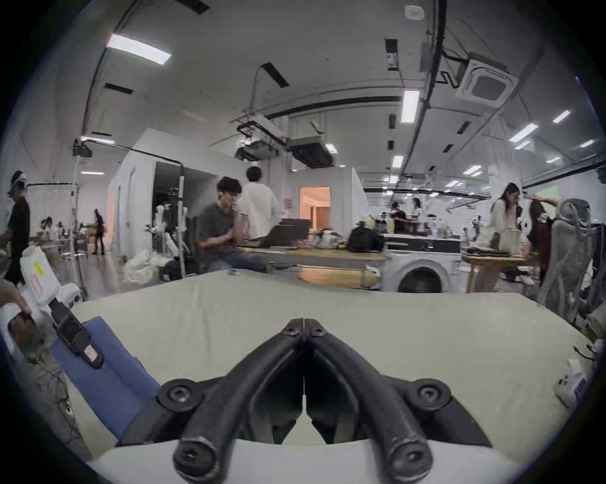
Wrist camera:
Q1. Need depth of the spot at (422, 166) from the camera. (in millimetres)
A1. 6447 mm

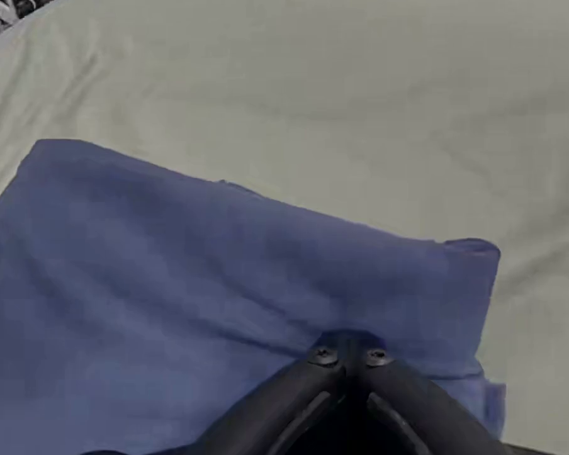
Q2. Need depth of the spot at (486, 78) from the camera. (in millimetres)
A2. 208 mm

